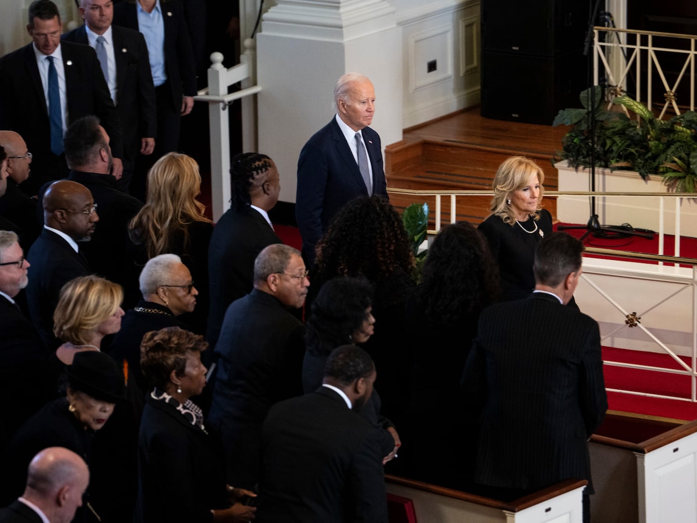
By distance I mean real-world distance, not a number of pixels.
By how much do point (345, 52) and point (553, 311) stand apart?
8.52 meters

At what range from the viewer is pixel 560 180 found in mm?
15635

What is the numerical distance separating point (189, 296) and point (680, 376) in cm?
501

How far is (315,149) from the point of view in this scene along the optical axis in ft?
31.6

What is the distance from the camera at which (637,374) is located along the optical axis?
39.7ft

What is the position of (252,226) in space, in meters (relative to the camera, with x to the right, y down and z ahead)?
(-0.35, -0.13, 8.21)

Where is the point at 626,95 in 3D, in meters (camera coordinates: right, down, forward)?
(1.96, -1.17, 15.70)

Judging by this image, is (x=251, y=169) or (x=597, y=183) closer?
(x=251, y=169)

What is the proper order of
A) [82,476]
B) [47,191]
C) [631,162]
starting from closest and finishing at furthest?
[82,476] < [47,191] < [631,162]

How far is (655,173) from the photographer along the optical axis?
15.1 metres

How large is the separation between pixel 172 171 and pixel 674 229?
725cm

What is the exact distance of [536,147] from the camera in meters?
16.2

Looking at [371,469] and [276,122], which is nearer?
[371,469]

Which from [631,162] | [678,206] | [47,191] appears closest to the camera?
[47,191]

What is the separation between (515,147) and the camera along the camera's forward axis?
16.1 meters

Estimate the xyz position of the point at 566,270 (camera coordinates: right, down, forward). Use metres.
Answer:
(0.63, 0.03, 6.46)

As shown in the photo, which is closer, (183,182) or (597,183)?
(183,182)

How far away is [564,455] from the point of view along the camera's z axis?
6.62 meters

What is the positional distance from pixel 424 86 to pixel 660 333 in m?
4.92

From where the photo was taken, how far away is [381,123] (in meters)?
15.6

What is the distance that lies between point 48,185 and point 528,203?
73.7 inches

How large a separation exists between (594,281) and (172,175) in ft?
16.1

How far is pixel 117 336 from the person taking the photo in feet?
23.8
